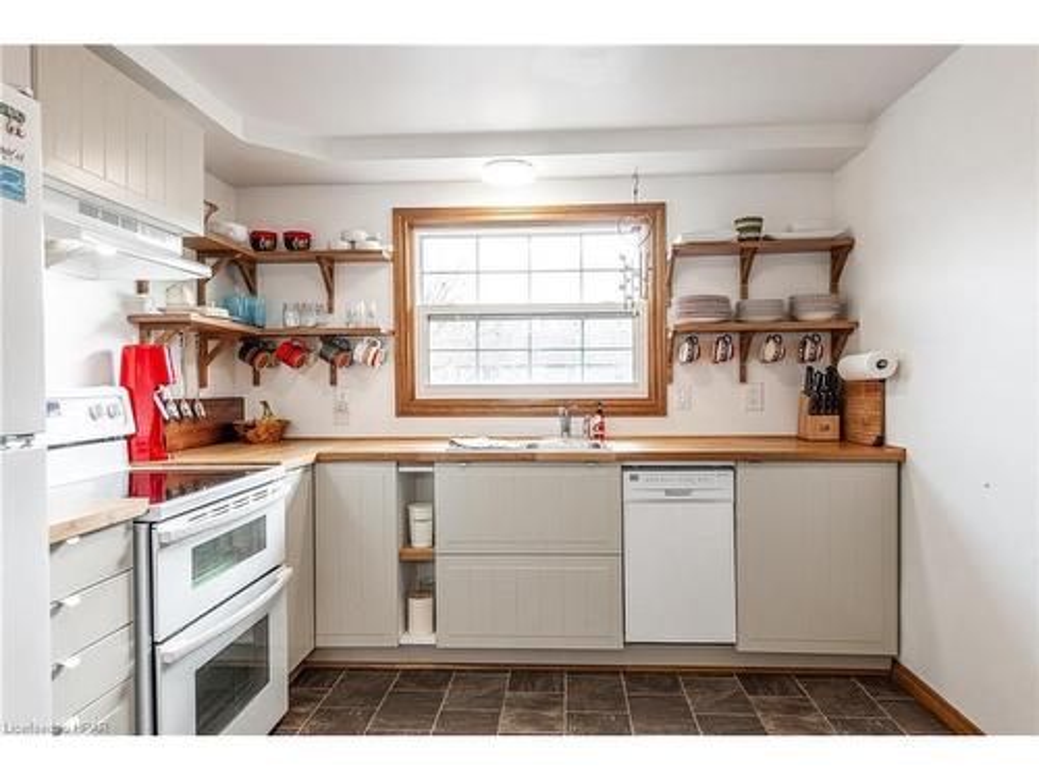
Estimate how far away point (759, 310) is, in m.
2.938
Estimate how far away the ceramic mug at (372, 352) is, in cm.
315.0
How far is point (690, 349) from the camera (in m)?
3.091
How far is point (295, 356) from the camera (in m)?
3.131
